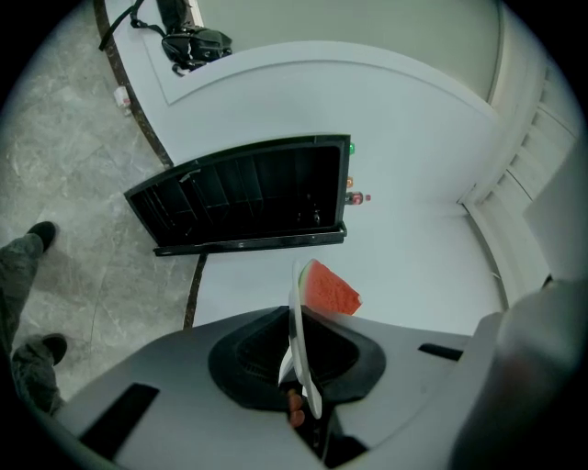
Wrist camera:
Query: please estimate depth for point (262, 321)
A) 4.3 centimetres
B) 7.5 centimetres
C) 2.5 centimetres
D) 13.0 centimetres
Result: B
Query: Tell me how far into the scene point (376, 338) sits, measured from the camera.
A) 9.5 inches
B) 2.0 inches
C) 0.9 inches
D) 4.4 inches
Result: B
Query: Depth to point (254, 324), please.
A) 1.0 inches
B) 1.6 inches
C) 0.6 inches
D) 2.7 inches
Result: D
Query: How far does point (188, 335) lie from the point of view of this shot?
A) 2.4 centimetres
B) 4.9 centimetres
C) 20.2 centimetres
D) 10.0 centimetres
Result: B
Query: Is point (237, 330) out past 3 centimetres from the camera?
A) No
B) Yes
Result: B
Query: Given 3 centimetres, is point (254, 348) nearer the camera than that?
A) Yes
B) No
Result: B
